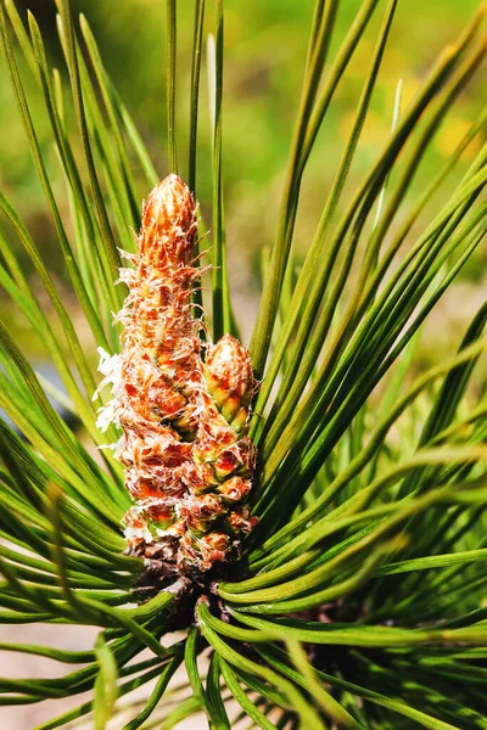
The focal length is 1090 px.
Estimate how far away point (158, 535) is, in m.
0.17
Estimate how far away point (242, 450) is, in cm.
16.1
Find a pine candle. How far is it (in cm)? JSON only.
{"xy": [177, 405], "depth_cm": 16.5}
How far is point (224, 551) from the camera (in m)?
0.17
